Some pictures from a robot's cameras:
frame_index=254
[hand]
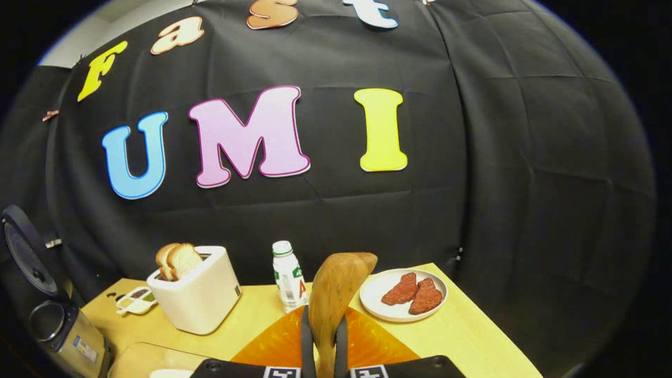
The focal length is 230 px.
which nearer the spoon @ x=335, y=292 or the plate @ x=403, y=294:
spoon
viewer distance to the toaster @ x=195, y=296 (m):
0.338
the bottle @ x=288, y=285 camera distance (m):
0.410
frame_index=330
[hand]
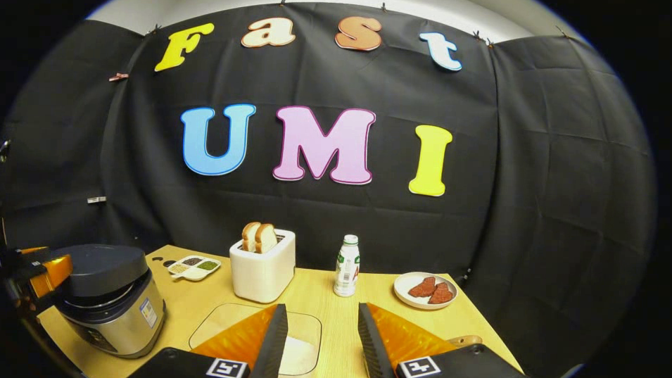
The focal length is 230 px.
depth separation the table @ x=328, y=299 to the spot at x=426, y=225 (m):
0.308
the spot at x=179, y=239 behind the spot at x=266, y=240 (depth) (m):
0.200
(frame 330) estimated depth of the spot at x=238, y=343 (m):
0.077
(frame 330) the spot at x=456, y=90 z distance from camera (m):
0.843
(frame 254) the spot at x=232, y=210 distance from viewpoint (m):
0.645
